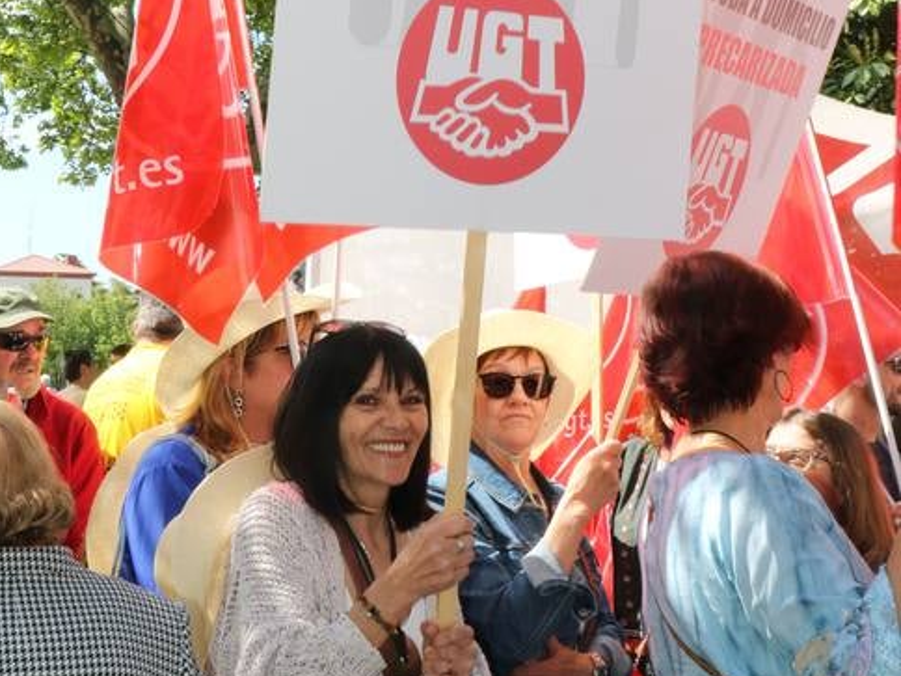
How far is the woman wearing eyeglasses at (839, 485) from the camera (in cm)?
480.5
